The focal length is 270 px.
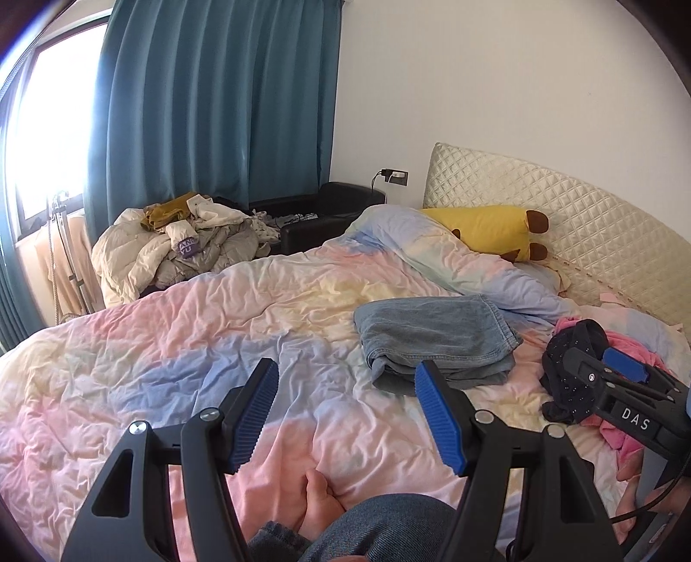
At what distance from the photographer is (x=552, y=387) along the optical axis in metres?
0.397

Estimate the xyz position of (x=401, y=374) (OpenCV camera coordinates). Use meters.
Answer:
(0.103, 0.140, 0.451)

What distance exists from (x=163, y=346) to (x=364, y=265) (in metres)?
0.640

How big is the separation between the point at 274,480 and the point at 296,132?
191.8cm

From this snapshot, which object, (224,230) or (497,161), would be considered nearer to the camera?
(497,161)

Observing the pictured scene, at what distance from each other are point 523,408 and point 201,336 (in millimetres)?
683

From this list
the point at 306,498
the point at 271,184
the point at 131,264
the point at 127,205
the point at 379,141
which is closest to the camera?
the point at 306,498

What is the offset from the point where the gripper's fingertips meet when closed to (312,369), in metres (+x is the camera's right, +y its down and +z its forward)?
(-0.061, 0.109, 0.373)

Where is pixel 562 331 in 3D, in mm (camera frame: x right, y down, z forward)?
(569, 92, 510)

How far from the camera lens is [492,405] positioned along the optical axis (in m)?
0.411

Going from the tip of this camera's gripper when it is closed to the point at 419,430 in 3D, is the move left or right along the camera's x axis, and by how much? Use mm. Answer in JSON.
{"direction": "right", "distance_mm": 125}

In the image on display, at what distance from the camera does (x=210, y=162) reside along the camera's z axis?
1316mm

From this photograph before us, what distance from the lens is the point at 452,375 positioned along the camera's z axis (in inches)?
17.93

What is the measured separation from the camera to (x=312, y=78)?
1407 millimetres

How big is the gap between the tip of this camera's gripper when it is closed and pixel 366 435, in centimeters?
28.2

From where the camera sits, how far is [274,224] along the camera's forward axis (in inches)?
60.95

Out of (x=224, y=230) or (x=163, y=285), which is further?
(x=224, y=230)

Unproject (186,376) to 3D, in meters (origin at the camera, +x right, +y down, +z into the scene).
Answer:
(-0.302, 0.154, 0.426)

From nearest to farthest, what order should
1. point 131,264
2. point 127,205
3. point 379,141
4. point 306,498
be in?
point 306,498, point 131,264, point 127,205, point 379,141

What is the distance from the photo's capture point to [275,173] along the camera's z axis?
5.402 ft

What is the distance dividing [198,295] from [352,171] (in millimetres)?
1476

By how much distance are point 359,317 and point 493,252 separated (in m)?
0.559

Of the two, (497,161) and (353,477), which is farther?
(497,161)

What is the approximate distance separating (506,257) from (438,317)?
1.432ft

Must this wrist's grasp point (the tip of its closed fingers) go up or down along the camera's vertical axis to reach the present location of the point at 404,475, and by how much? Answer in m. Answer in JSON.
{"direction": "down", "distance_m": 0.212}

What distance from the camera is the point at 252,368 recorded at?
0.473m

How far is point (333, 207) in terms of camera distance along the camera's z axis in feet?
5.883
